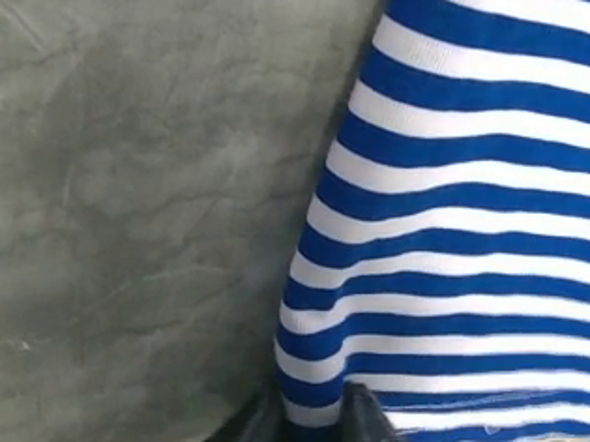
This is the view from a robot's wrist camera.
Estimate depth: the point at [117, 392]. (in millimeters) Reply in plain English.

Somewhere near 131 mm.

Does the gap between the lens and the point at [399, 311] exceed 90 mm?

yep

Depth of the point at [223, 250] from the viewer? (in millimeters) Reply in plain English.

Roughly 123 mm.

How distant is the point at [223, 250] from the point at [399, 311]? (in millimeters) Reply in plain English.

roughly 38 mm

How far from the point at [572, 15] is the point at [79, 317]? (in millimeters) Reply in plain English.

I get 91 mm.

